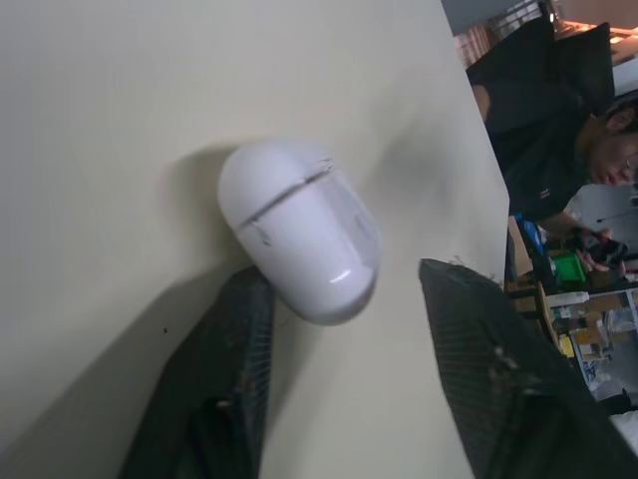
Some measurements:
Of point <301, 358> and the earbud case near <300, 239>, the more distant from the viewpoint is point <301, 358>.
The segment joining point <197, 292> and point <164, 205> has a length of 20 mm.
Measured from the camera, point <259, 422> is 67 mm away.
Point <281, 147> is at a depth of 79 mm.
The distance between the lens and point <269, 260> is 77 mm.
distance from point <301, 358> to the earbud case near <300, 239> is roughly 42 mm
